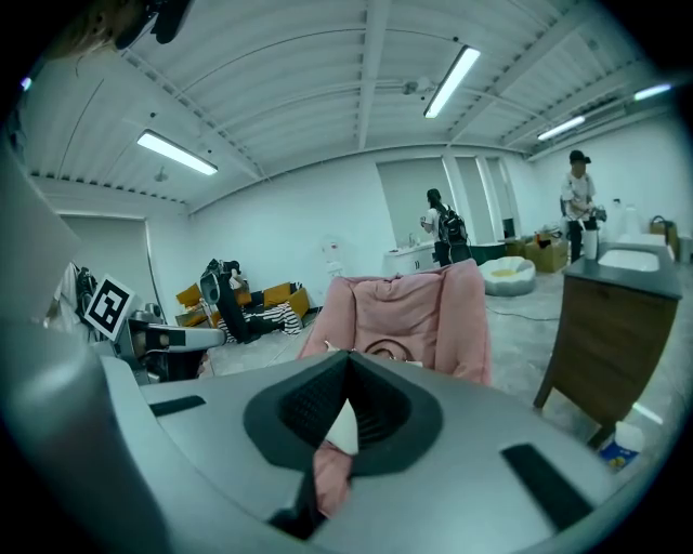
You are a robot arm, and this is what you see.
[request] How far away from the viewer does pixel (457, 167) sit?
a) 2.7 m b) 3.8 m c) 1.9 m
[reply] a
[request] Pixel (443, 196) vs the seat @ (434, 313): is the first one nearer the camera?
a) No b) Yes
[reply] a
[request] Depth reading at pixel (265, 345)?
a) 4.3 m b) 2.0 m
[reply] b
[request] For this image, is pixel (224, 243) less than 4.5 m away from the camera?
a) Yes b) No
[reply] a
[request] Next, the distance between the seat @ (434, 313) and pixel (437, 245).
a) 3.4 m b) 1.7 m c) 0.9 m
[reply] b
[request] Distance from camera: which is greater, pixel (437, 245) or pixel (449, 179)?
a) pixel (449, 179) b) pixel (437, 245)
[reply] a
